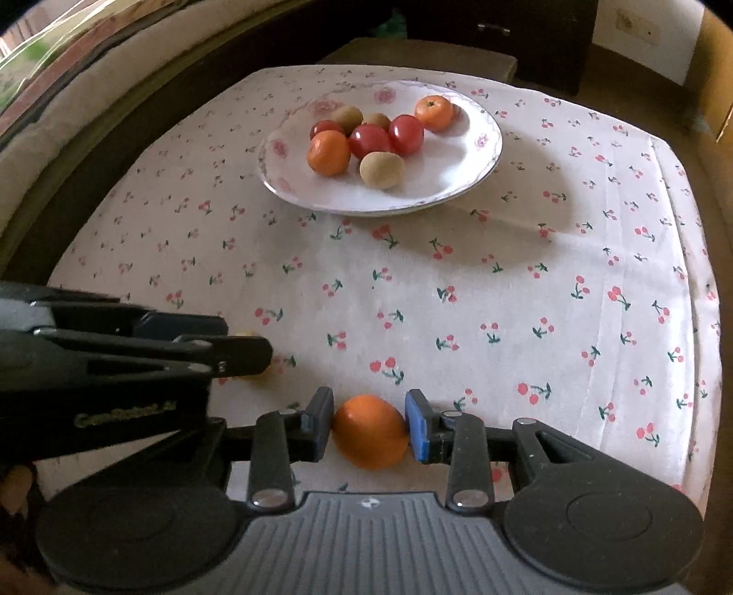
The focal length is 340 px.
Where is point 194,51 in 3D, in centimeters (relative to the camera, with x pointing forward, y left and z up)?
(32.6, 25.0, 37.8)

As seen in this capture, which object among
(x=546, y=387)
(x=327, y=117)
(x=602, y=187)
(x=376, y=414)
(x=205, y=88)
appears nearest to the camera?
(x=376, y=414)

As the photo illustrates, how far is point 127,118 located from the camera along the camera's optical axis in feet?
0.953

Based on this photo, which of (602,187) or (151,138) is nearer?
(602,187)

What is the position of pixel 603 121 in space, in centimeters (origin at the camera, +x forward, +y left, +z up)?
(25.7, -25.1, 21.1)

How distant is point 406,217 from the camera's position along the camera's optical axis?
223 millimetres

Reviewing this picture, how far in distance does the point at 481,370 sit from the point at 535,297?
59mm

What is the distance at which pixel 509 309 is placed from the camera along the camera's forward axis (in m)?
0.188

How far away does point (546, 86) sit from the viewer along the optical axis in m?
0.745

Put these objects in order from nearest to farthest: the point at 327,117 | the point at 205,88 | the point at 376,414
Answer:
the point at 376,414, the point at 327,117, the point at 205,88

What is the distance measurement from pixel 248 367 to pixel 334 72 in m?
0.397

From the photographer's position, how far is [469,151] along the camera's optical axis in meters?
0.235

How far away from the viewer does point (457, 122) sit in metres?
0.247

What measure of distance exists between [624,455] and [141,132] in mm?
562

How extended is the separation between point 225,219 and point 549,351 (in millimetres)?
250

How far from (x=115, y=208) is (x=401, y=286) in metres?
0.319

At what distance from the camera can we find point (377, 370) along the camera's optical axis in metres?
0.183

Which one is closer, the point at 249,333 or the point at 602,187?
the point at 249,333

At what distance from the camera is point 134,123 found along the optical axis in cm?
30.2

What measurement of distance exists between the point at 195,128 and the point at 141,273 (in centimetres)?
21.5

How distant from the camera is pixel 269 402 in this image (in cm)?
18.1

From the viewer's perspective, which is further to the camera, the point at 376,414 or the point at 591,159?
the point at 591,159

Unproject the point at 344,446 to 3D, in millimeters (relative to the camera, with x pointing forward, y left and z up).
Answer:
(127, 10, -51)
